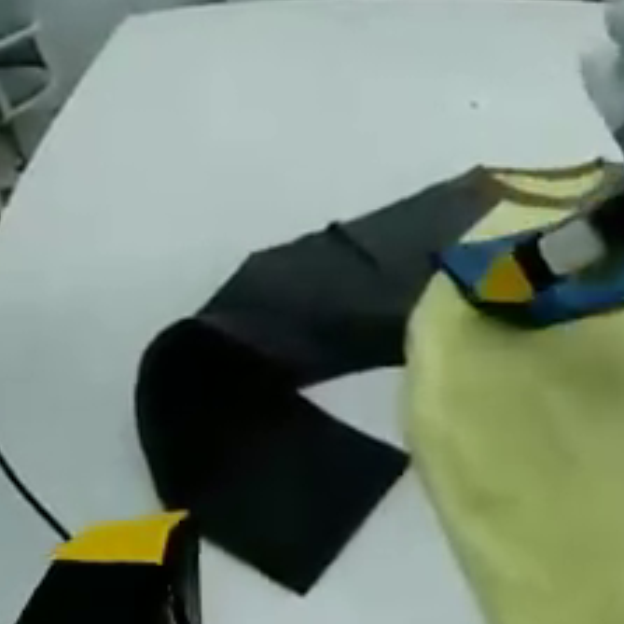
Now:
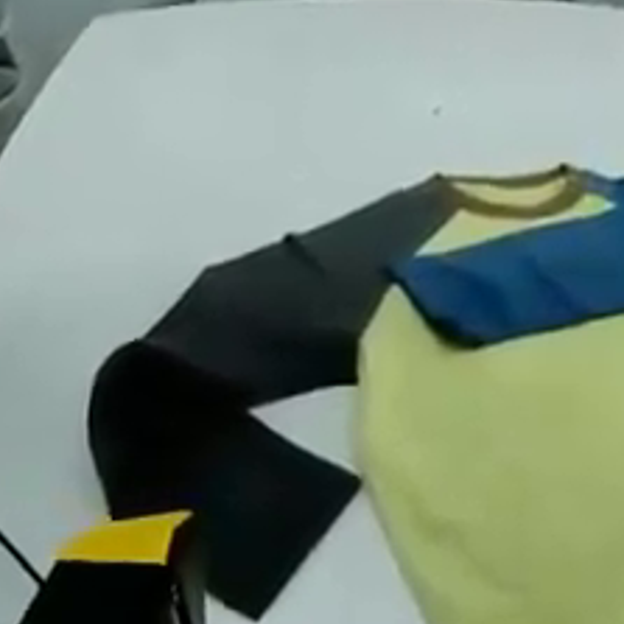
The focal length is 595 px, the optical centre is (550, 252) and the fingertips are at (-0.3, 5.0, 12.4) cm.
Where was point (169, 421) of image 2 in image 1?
[218, 400]
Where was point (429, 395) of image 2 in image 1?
[475, 376]
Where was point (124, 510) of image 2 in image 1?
[170, 487]
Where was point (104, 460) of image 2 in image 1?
[151, 439]
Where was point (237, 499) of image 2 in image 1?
[284, 477]
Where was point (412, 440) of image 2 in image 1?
[459, 419]
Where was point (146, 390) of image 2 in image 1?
[195, 370]
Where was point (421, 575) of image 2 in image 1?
[468, 548]
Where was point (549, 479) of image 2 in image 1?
[594, 457]
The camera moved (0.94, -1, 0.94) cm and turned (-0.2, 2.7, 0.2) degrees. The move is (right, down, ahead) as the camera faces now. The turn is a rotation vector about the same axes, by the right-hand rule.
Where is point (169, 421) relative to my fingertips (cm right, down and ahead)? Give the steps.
Match in image 1: (218, 400)
Lens distortion: too large to triangulate
Estimated depth ≈ 23.7 cm
Right of the camera ≈ -18.5 cm
Down from the camera ≈ 8.2 cm
Offset = (right, down, depth) - fingertips = (-18.5, 8.2, 23.7) - (-0.3, 5.0, 12.4) = (-18.2, 3.2, 11.3) cm
Between the fingers? no
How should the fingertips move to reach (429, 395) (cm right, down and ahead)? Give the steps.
Match in image 1: (475, 376)
Lens distortion: too large to triangulate
Estimated depth ≈ 30.4 cm
Right of the camera ≈ -6.4 cm
Down from the camera ≈ 7.6 cm
Offset = (right, down, depth) - fingertips = (-6.4, 7.6, 30.4) - (-0.3, 5.0, 12.4) = (-6.1, 2.6, 18.0) cm
Between the fingers? no
